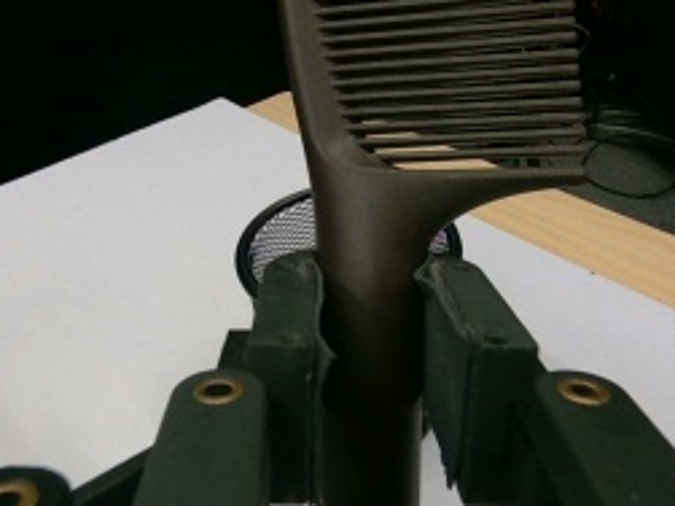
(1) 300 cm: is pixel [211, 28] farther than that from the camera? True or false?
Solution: false
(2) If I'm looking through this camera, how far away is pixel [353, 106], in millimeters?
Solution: 87
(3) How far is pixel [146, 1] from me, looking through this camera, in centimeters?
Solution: 100.4
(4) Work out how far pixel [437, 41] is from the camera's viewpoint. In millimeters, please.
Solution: 85
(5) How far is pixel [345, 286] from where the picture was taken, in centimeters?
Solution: 8.3
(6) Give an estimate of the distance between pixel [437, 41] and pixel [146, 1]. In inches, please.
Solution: 41.8
